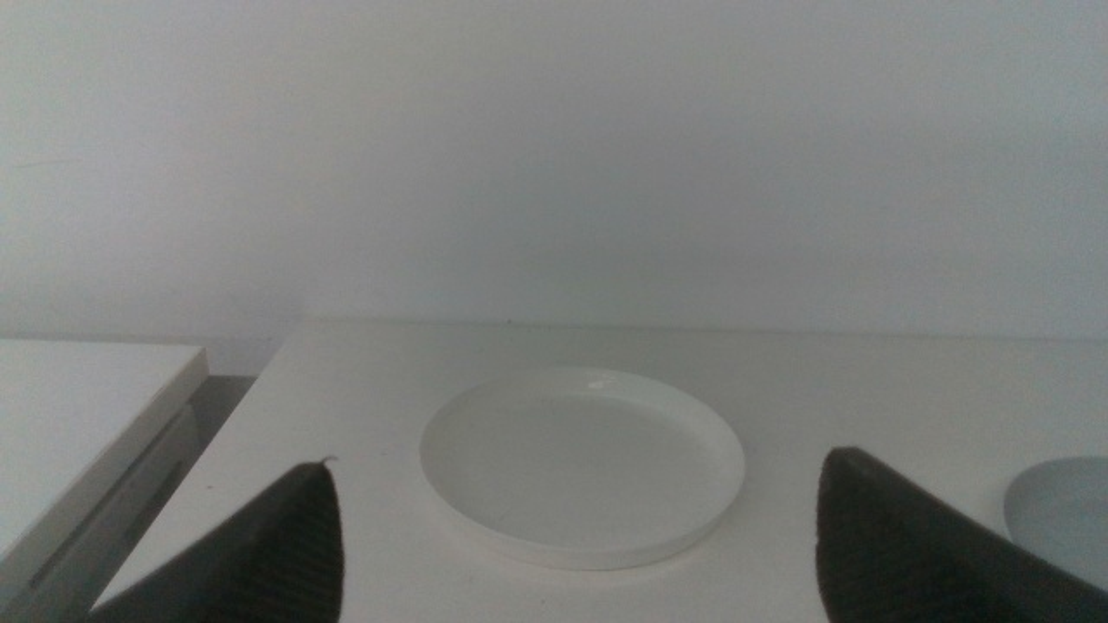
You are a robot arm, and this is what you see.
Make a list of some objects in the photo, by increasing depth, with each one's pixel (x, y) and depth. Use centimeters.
1. white round plate: [1056, 511], 44.1 cm
2. white round plate: [570, 468], 47.2 cm
3. white cabinet: [96, 436], 50.4 cm

